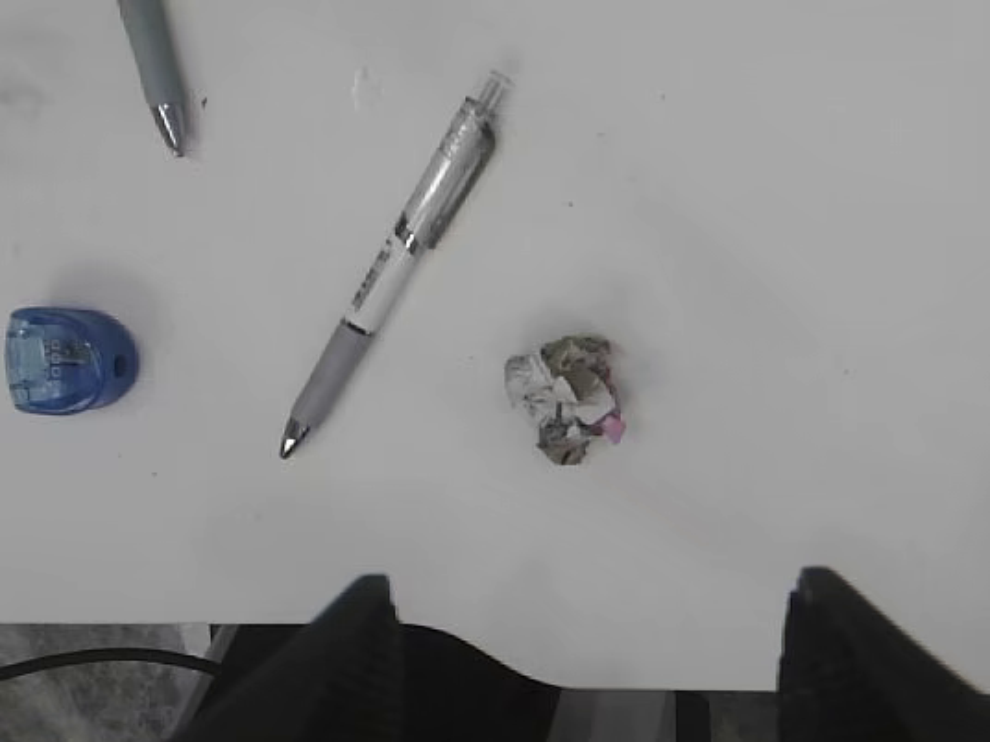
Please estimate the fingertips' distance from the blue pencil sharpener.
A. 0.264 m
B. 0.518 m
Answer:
A.
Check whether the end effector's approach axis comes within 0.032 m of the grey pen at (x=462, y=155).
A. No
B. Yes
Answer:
A.
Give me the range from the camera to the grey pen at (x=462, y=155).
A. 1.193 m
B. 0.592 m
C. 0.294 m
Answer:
C.
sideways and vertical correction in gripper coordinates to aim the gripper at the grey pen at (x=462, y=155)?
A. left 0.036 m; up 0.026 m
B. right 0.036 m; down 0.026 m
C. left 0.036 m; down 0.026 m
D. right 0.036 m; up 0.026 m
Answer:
A.
